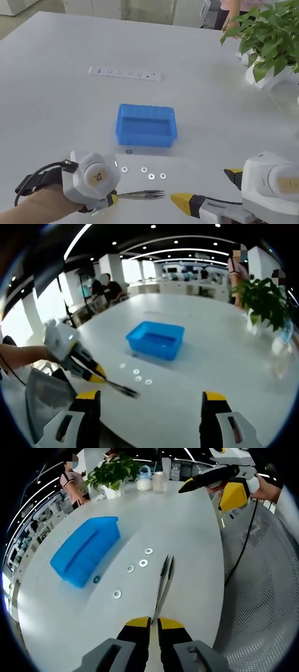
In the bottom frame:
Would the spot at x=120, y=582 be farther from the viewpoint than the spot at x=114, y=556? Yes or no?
no
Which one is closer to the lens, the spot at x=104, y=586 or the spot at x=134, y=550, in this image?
the spot at x=104, y=586
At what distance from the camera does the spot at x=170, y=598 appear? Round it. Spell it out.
fourteen centimetres
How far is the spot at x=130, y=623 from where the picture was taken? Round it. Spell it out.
eight centimetres
